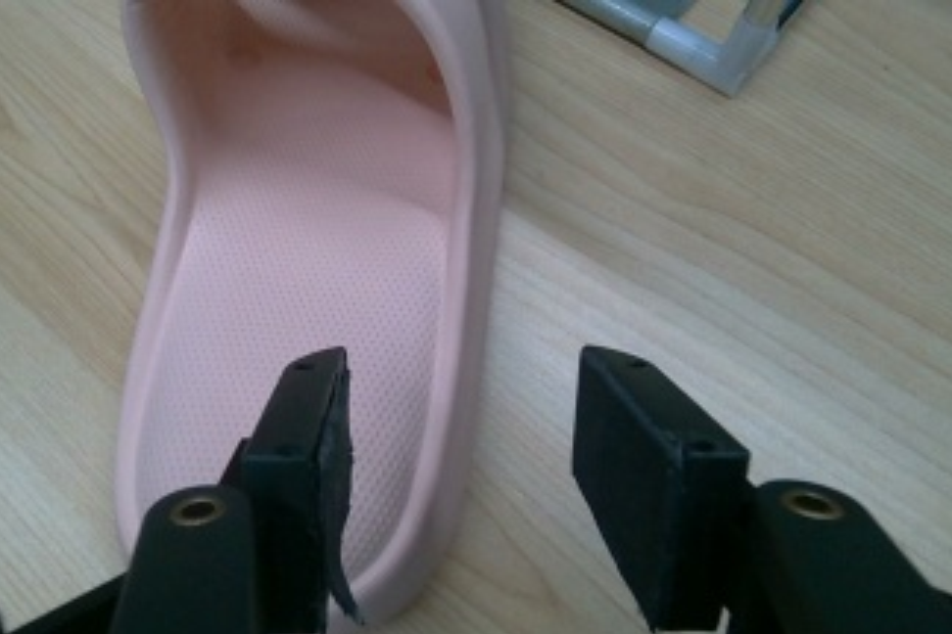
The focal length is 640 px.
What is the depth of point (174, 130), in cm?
16.3
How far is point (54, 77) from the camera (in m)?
0.231
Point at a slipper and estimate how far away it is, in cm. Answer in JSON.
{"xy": [327, 101], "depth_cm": 20.1}
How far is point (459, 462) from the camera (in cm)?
15.8
